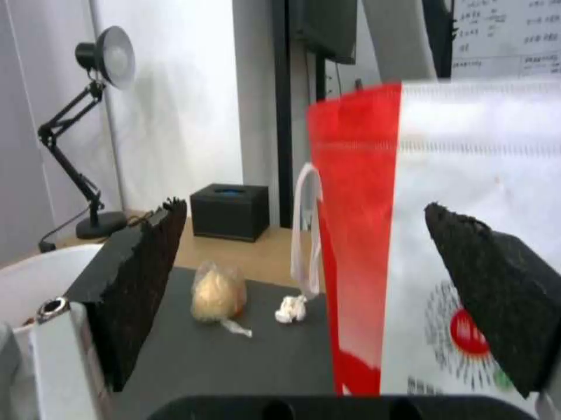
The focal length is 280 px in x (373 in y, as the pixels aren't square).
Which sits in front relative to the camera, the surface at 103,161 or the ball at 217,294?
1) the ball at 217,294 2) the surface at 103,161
1) the ball at 217,294
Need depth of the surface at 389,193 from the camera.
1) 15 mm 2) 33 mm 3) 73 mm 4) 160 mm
4) 160 mm
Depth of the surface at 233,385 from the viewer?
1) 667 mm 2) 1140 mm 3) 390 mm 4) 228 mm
3) 390 mm
